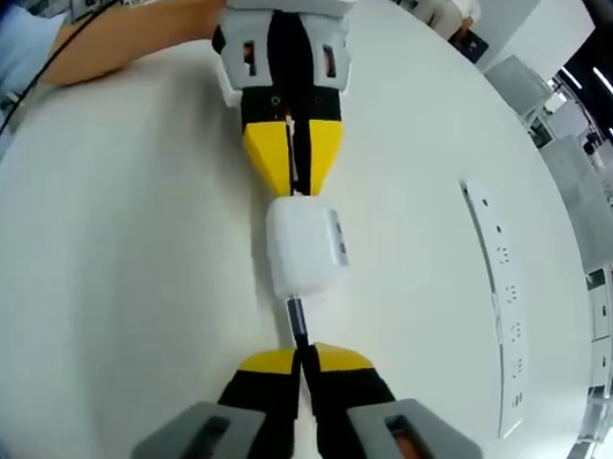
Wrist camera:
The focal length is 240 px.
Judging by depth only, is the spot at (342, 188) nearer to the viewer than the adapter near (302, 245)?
No

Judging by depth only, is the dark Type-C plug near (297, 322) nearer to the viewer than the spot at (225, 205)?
Yes

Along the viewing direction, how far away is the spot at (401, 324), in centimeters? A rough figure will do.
The distance between the lens and the spot at (401, 324) is 15 cm.

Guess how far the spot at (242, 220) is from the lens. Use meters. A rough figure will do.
From the lens, the spot at (242, 220) is about 0.15 m away.

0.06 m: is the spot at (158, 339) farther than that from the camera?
Yes

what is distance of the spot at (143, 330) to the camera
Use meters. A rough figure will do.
From where the picture was taken, the spot at (143, 330) is about 0.11 m away.

